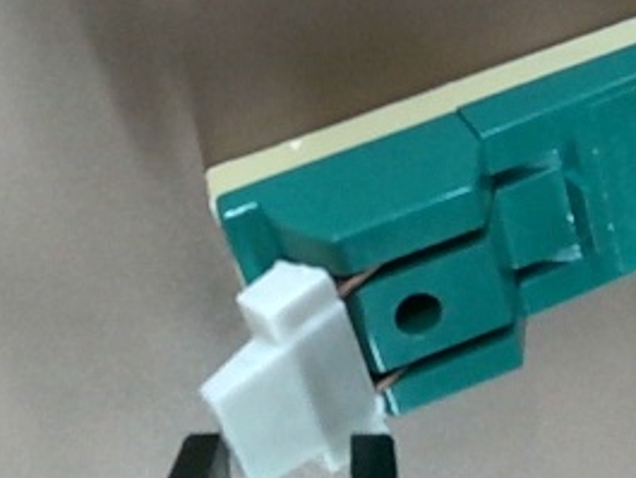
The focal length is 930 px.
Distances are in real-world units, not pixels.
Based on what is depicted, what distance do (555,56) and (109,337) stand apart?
0.378 ft

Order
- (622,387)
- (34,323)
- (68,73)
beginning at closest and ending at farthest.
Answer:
(68,73) < (34,323) < (622,387)

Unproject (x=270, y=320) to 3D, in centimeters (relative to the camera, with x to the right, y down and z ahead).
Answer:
(-0.8, 1.4, 16.0)

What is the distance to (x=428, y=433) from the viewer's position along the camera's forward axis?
23.8 centimetres

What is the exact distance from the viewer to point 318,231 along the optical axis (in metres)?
0.164

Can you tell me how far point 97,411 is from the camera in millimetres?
219

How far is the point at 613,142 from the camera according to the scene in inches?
6.99

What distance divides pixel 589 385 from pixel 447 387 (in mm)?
78

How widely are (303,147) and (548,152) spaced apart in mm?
50

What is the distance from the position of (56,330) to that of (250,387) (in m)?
0.067

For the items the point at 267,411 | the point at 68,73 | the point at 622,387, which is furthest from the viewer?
the point at 622,387

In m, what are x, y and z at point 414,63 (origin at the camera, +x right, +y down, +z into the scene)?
(0.020, -0.037, 0.195)

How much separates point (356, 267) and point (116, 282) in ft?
0.221

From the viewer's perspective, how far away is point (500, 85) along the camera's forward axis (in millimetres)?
187

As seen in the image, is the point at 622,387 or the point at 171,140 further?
the point at 622,387

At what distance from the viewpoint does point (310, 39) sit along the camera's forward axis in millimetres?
190

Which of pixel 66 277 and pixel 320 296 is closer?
pixel 320 296

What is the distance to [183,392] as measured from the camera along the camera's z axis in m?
0.220

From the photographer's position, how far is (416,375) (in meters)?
0.175

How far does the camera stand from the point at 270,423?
164mm

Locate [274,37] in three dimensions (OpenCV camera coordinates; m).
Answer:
(-0.009, -0.041, 0.188)

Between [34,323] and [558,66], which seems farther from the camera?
[34,323]

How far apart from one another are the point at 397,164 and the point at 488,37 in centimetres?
4.3
